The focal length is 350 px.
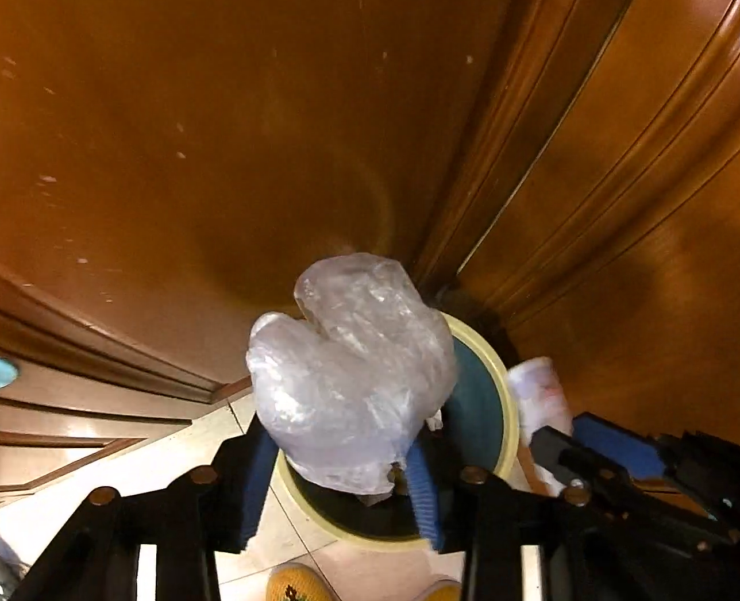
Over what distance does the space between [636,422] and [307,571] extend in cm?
52.6

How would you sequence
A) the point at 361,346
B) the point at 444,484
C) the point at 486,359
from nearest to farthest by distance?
1. the point at 444,484
2. the point at 361,346
3. the point at 486,359

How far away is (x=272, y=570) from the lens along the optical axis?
450 millimetres

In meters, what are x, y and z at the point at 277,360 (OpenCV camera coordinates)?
(-0.023, 0.015, 0.085)

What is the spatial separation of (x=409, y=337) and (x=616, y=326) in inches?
8.71

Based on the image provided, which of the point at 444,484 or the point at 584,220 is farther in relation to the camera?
the point at 584,220

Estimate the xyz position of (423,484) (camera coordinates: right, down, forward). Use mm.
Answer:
(14, 44, 77)

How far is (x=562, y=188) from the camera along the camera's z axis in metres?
0.22

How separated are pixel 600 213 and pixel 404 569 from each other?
591mm

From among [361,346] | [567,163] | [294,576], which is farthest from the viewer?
[294,576]

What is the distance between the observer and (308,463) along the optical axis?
8.9 cm

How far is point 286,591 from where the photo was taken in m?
0.41

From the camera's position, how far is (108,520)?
0.152 feet

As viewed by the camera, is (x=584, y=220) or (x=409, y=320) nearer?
(x=409, y=320)

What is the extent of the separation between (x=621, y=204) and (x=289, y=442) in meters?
0.23

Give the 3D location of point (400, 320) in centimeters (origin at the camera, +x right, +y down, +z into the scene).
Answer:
(0.8, 0.5, 9.9)

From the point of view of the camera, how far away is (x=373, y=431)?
0.09 metres

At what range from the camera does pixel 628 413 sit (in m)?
0.24

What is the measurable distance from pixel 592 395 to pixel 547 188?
0.19m

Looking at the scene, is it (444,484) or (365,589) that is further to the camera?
(365,589)

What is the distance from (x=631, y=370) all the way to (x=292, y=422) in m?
0.27

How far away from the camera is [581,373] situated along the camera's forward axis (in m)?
0.29

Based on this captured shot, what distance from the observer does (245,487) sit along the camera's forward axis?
0.07 m
